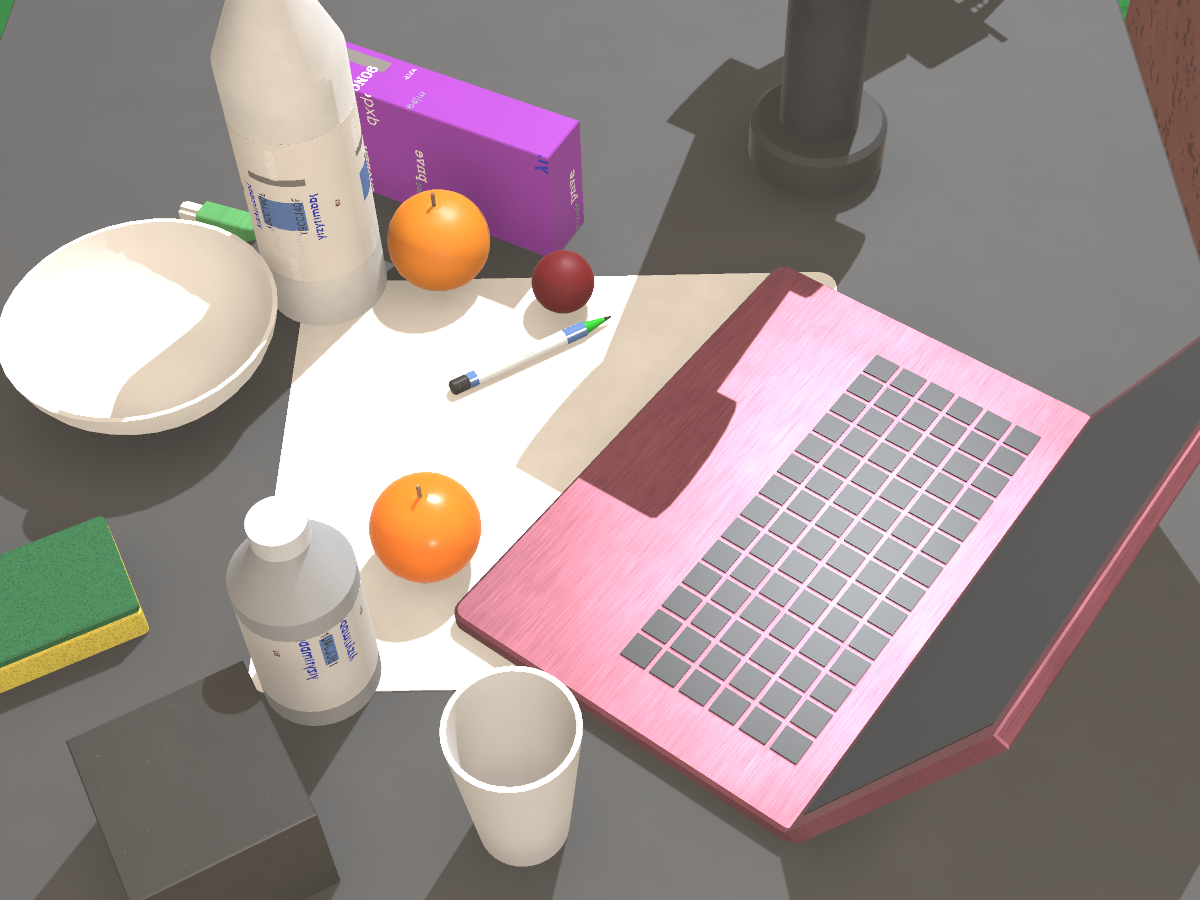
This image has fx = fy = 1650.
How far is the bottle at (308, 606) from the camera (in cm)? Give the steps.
Actual size ≈ 6.2 cm
Endpoints: (241, 629), (363, 589)
Size in the image = √((363 − 241)² + (629 − 589)²) = 128 px
Distance = focal length × actual size ÷ size in the image = 1650 × 6.2 ÷ 128 = 79.9 cm
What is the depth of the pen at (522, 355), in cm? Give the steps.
Actual size ≈ 11.4 cm
Endpoints: (450, 389), (610, 316)
Size in the image = √((610 − 450)² + (389 − 316)²) = 176 px
Distance = focal length × actual size ÷ size in the image = 1650 × 11.4 ÷ 176 = 106.9 cm
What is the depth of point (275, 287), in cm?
100.2
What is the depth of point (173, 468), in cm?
98.1
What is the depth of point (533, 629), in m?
0.89
